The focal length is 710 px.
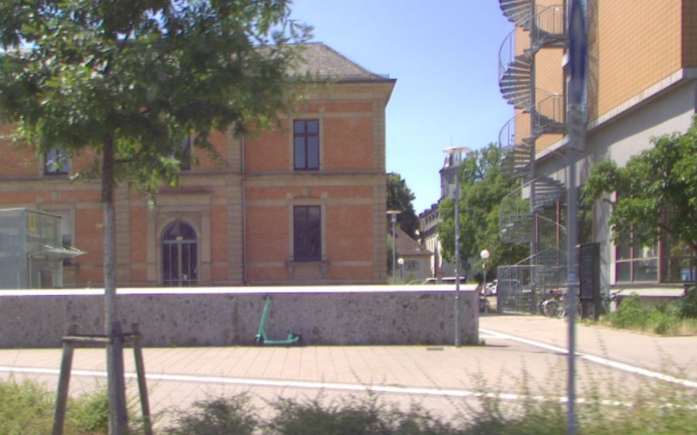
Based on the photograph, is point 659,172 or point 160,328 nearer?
point 160,328

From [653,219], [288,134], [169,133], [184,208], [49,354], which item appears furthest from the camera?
[184,208]

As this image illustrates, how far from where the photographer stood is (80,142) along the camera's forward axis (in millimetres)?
6050

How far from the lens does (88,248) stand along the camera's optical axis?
34.2 metres

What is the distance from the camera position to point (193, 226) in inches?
1330

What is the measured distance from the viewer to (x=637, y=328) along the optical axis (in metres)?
20.8

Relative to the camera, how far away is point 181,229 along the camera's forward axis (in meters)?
39.7

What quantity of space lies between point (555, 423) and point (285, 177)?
1212 inches

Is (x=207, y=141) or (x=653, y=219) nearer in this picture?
(x=207, y=141)

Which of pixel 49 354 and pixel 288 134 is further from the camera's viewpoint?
pixel 49 354

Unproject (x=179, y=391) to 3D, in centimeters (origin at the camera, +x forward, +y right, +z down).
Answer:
(980, -241, 238)

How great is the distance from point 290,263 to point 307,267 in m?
0.90

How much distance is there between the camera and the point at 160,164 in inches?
267

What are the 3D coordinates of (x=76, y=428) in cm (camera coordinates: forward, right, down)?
(678, -273, 203)

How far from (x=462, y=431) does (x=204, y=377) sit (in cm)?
541

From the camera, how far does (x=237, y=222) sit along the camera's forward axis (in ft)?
111

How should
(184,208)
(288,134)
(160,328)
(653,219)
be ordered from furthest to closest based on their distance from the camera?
1. (184,208)
2. (653,219)
3. (160,328)
4. (288,134)

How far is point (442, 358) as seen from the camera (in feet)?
44.3

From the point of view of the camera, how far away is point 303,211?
3520cm

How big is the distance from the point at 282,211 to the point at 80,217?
32.6ft

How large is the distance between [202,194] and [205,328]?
1792 cm

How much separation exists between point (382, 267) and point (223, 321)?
61.9 feet

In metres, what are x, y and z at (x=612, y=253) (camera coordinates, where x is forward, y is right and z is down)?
(29.41, 10.40, 1.44)
